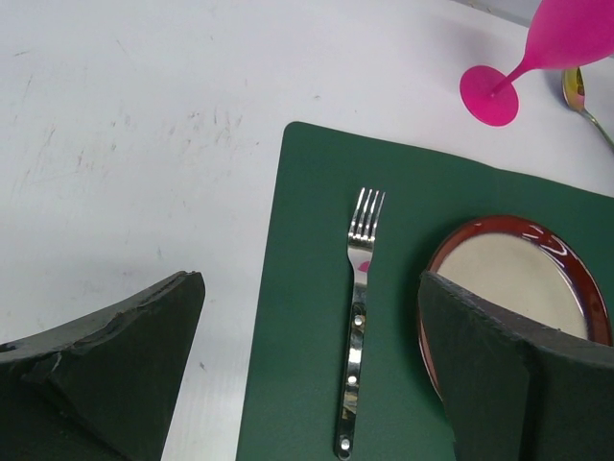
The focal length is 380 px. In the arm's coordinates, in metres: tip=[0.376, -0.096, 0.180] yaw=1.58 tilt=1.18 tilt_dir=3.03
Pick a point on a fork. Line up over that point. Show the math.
Fork: pixel (363, 226)
Spot straight below the gripper: (254, 312)
Gap right in the image ≈ 0.092 m
Gap up in the image ≈ 0.077 m
Image right, in the arm's axes = (cos(yaw), sin(yaw)) = (cos(1.58), sin(1.58)) = (-0.009, 1.000)
Image up, in the arm's axes = (-sin(yaw), cos(yaw)) = (-1.000, -0.009)
Move = gap right * image right + gap up * image up = 0.092 * (-0.009, 1.000) + 0.077 * (-1.000, -0.009) = (-0.078, 0.091) m
New position = tip + move = (0.376, -0.096) + (-0.078, 0.091) = (0.298, -0.005) m
Distance to move = sqrt((-0.078)^2 + 0.091^2) = 0.120 m
Lined up to begin with (within 0.02 m)? 0.120 >= 0.02, so no
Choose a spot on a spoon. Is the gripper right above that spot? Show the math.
Spoon: pixel (572, 90)
Spot straight below the gripper: (254, 312)
Gap right in the image ≈ 0.347 m
Gap up in the image ≈ 0.256 m
Image right, in the arm's axes = (cos(yaw), sin(yaw)) = (cos(1.58), sin(1.58)) = (-0.009, 1.000)
Image up, in the arm's axes = (-sin(yaw), cos(yaw)) = (-1.000, -0.009)
Move = gap right * image right + gap up * image up = 0.347 * (-0.009, 1.000) + 0.256 * (-1.000, -0.009) = (-0.259, 0.345) m
New position = tip + move = (0.376, -0.096) + (-0.259, 0.345) = (0.117, 0.249) m
Distance to move = sqrt((-0.259)^2 + 0.345^2) = 0.431 m
Lined up (within 0.02 m)? 0.431 >= 0.02, so no
